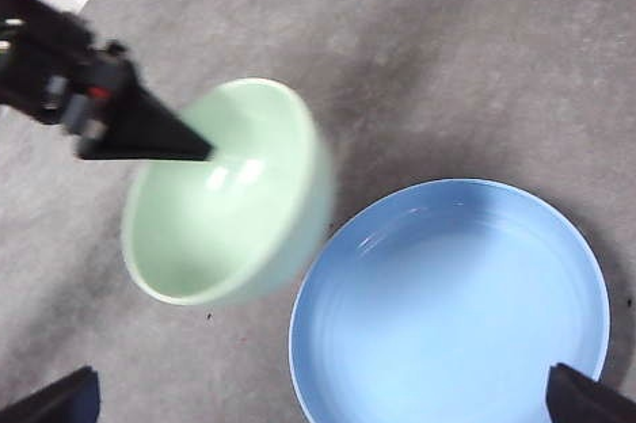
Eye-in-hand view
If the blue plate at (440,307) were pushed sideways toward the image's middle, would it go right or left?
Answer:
left
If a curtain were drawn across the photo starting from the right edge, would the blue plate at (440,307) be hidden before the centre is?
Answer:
yes
